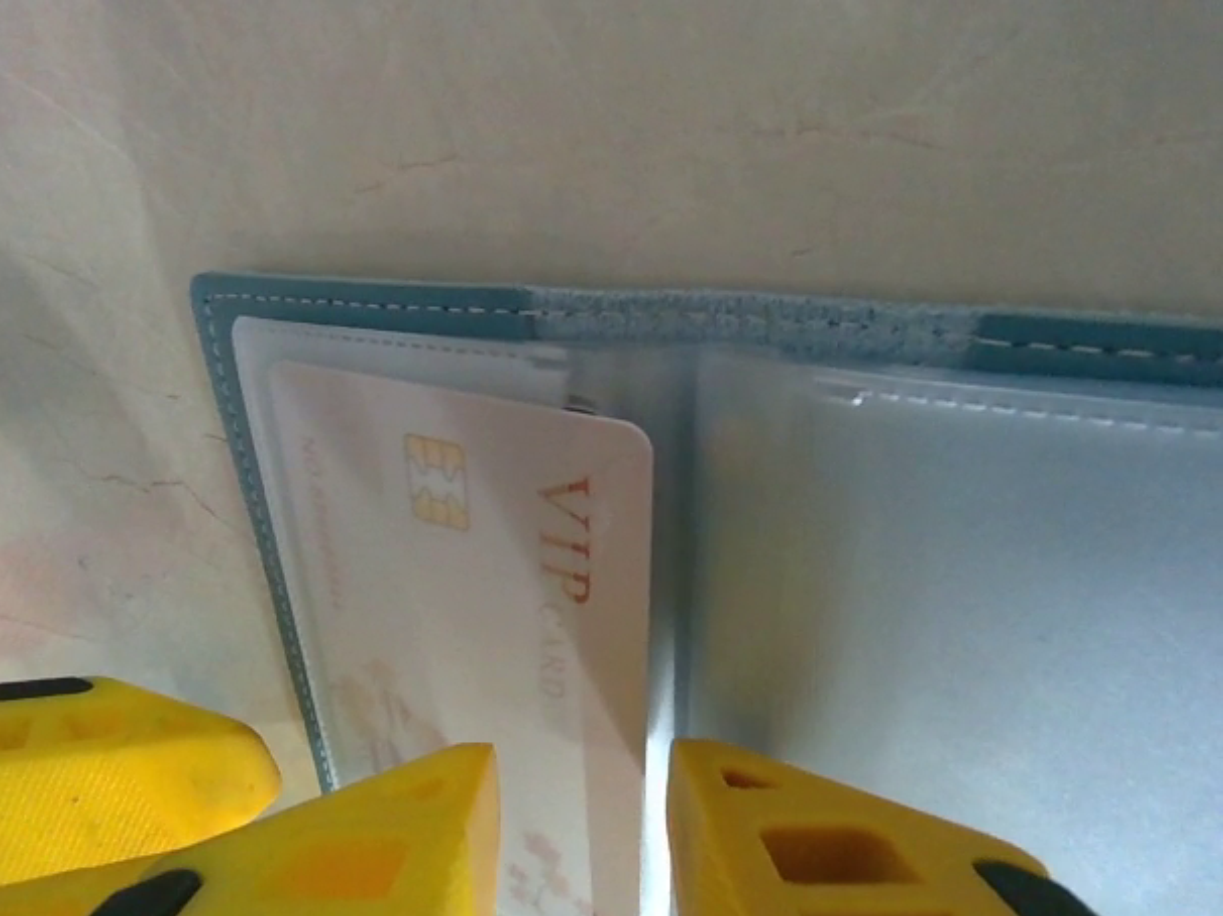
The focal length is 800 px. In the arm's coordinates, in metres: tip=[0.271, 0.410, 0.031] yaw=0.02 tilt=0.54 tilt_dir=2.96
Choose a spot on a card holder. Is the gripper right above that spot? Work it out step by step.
Card holder: at (933, 586)
Spot straight below the gripper: (631, 724)
Error right in the picture ~ 0.033 m
Error up in the picture ~ 0.028 m
Picture right, in the arm's axes = (cos(yaw), sin(yaw)) = (cos(0.02), sin(0.02)) = (1.000, 0.020)
Picture up, in the arm's axes = (-sin(yaw), cos(yaw)) = (-0.020, 1.000)
Move = error right * picture right + error up * picture up = 0.033 * (1.000, 0.020) + 0.028 * (-0.020, 1.000) = (0.032, 0.029) m
Target = tip + move = (0.271, 0.410) + (0.032, 0.029) = (0.303, 0.439) m
Length of the move = sqrt(0.032**2 + 0.029**2) = 0.043 m
Lined up (within 0.02 m)? 0.043 >= 0.02, so no
